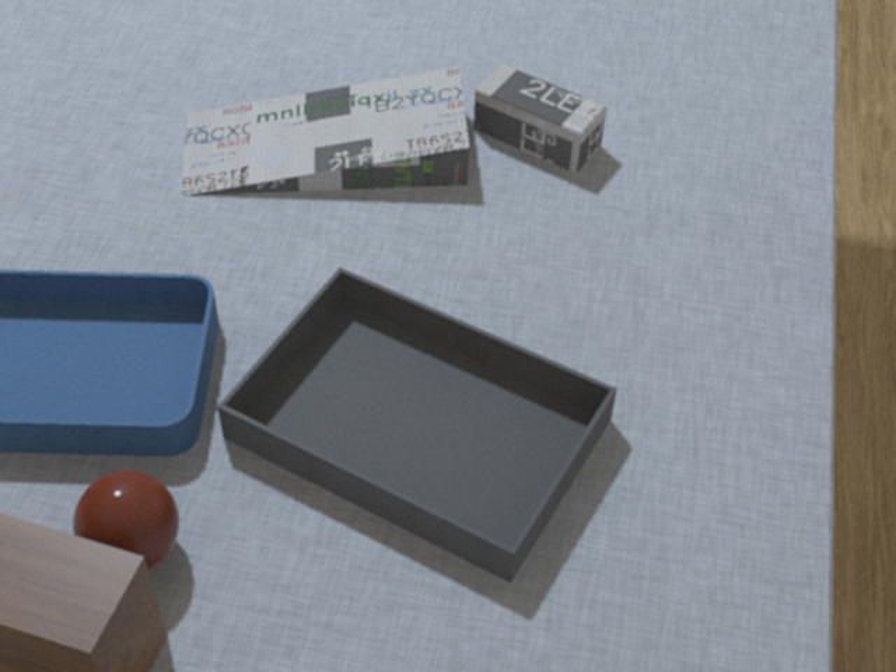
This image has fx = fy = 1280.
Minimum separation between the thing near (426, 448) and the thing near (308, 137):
0.07 m
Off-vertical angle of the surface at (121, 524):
55°
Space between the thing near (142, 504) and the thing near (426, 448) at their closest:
0.04 m
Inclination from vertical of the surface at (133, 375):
90°
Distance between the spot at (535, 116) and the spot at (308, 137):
0.12 m
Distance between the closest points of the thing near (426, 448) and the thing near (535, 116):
0.13 m
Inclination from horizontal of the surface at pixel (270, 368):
90°
